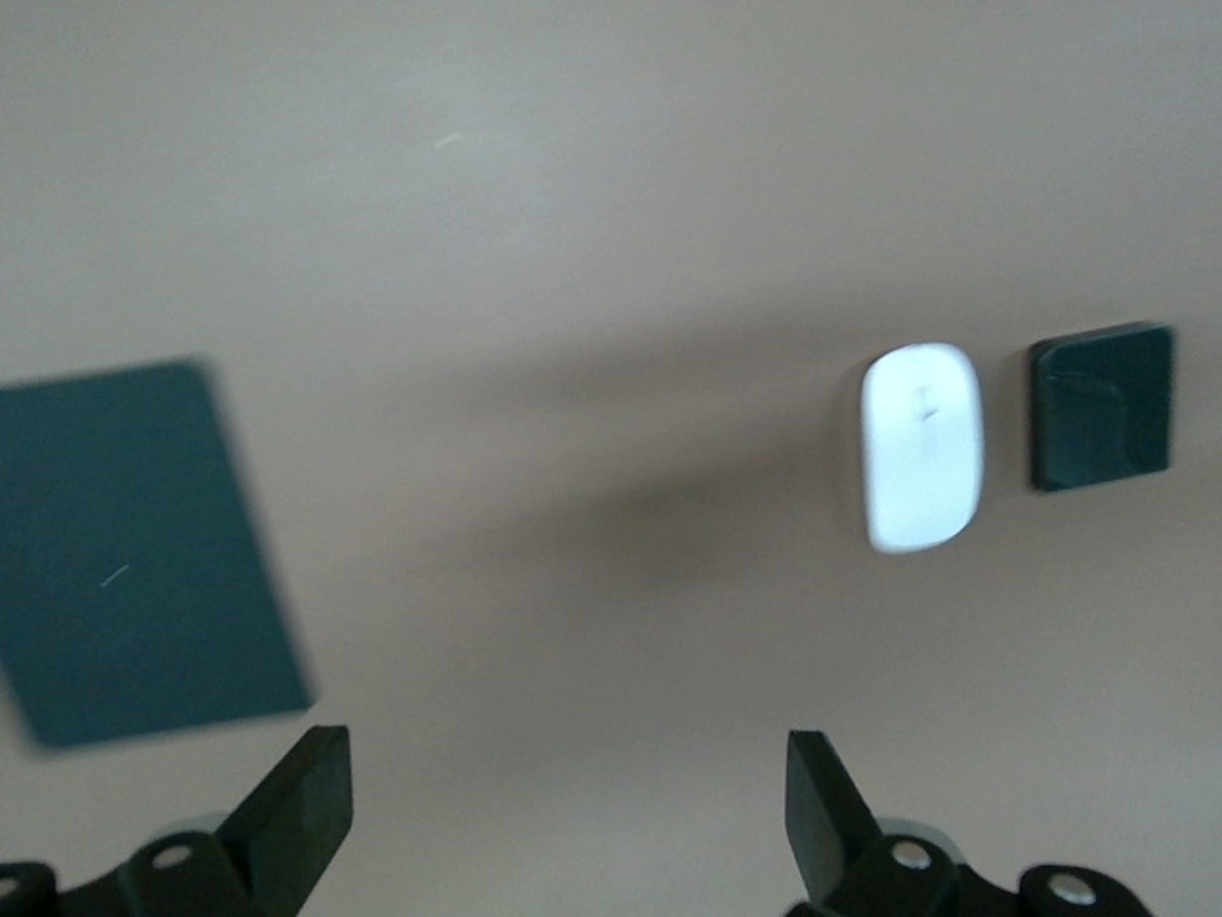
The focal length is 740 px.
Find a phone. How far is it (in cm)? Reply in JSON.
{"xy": [1102, 405], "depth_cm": 40.2}
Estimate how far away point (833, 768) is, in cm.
12.9
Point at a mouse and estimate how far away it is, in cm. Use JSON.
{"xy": [921, 446], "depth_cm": 40.0}
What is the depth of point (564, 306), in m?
0.373
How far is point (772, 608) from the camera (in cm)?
43.1
